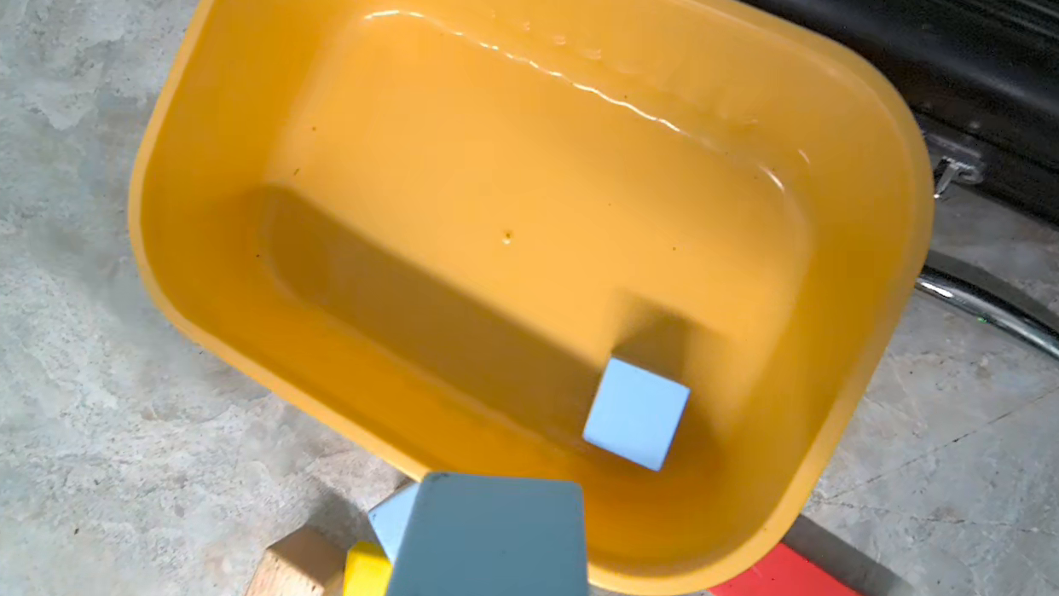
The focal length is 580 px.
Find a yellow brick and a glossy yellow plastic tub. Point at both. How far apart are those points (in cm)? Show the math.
Yellow brick: at (365, 562), depth ≈ 24.0 cm
Glossy yellow plastic tub: at (495, 160), depth ≈ 24.4 cm
Offset in the image plane ≈ 16.7 cm
Depth offset = 24.4 - 24.0 = 0.4 cm
Total distance = sqrt(offset in the image plane^2 + depth offset^2) = sqrt(16.7^2 + 0.4^2) = 16.7 cm
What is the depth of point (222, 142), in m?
0.231
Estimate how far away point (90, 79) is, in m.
0.292
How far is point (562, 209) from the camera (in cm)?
23.8
